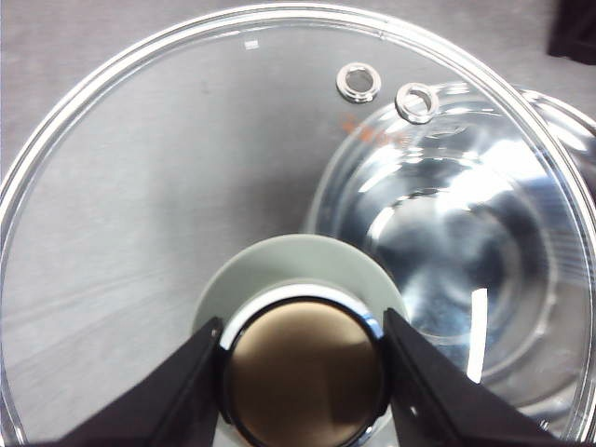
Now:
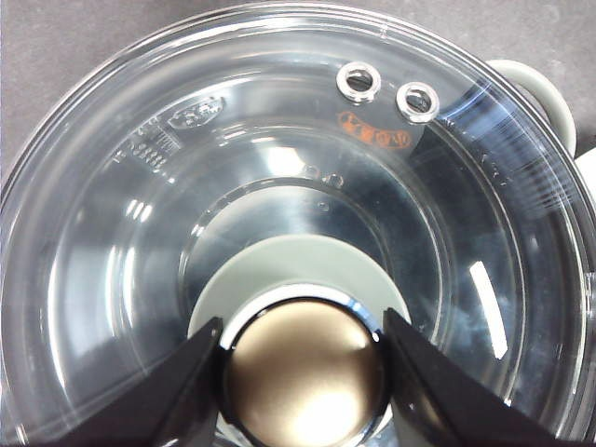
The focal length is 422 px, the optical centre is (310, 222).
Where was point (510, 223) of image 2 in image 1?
out of view
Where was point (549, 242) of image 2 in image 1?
out of view
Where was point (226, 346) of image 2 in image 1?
moved
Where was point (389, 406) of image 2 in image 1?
moved
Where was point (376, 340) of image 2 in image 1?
moved
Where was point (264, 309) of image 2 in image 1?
moved
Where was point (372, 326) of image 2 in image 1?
moved
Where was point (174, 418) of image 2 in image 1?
on the gripper
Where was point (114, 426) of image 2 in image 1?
on the gripper
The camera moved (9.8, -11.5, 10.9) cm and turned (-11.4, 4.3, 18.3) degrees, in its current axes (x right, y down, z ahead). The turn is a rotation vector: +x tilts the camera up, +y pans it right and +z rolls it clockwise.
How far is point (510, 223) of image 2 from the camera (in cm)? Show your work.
Same point in image 1: out of view, so can't triangulate
Depth by eye: about 19.4 cm
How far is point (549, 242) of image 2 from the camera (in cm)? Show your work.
Same point in image 1: out of view, so can't triangulate
Depth by eye: about 18.3 cm
